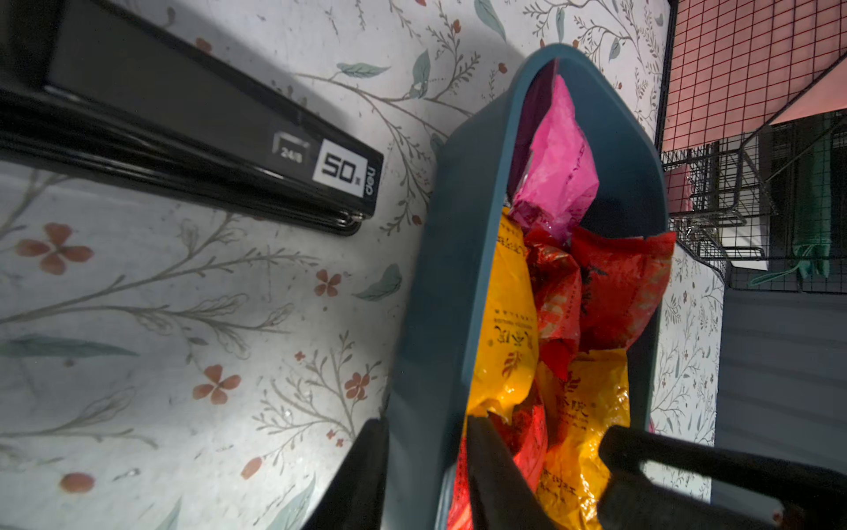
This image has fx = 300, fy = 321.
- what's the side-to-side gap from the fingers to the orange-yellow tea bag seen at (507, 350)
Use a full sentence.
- Taken left-right from the claw, the orange-yellow tea bag seen at (507, 350) is located 3.7cm right.
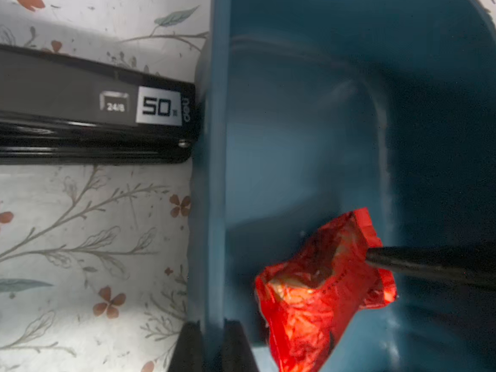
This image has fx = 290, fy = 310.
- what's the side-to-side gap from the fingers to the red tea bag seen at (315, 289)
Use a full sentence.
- Taken left-right from the claw, the red tea bag seen at (315, 289) is located 4.6cm right.
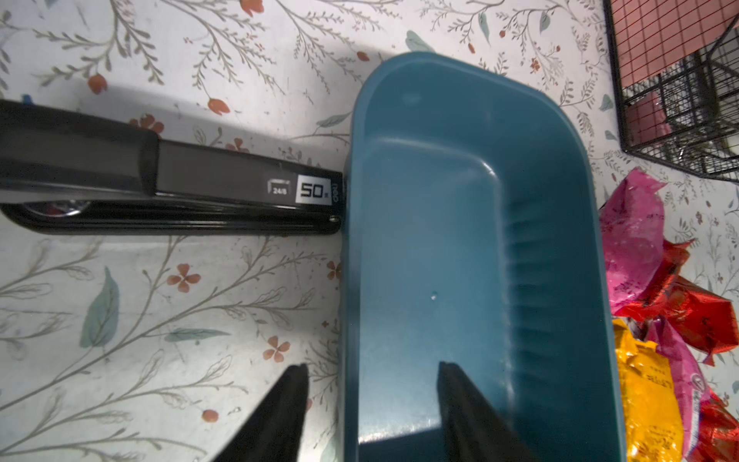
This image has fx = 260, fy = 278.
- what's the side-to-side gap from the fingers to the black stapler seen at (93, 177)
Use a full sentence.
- Taken left-right from the claw, the black stapler seen at (93, 177) is located 9.3cm left.
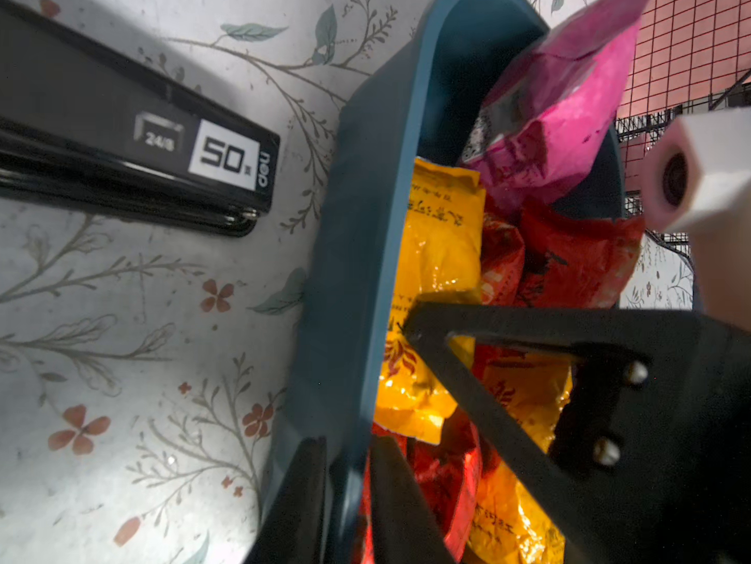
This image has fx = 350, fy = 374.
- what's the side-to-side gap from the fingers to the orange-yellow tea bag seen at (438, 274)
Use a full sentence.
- Taken left-right from the claw, the orange-yellow tea bag seen at (438, 274) is located 3.7cm right.
